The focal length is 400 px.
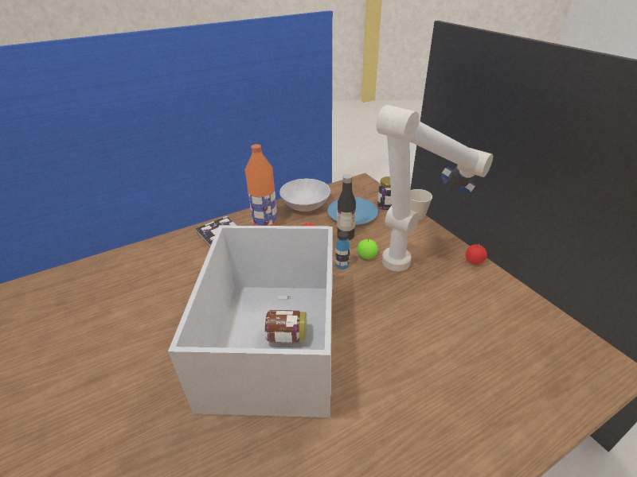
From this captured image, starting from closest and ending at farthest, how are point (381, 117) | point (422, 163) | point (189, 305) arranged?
point (189, 305) → point (381, 117) → point (422, 163)

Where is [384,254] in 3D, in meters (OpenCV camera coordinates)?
(0.207, 0.048, 1.231)

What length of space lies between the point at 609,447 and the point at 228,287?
58.07 inches

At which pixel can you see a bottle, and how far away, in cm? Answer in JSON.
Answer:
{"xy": [261, 189], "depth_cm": 126.8}

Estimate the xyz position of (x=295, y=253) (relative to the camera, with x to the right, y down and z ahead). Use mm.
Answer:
(-62, 40, 1083)

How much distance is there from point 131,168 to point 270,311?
0.906 m

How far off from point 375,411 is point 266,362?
0.958 ft

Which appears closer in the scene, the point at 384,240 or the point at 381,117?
the point at 381,117

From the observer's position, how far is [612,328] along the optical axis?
127.6 cm

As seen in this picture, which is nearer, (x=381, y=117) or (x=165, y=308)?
(x=381, y=117)

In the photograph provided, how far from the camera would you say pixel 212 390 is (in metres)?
0.807

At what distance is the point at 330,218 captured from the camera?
57.21 inches

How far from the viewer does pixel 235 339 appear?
1.018 metres

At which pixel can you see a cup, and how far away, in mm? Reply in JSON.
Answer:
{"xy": [420, 205], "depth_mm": 1384}

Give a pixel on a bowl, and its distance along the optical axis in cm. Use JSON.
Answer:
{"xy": [305, 194], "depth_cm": 156.6}

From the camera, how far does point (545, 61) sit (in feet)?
3.924

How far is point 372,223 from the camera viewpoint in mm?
1421

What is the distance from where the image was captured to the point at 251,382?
30.86 inches

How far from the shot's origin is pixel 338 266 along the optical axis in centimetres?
123.0

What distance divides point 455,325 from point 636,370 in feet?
1.352
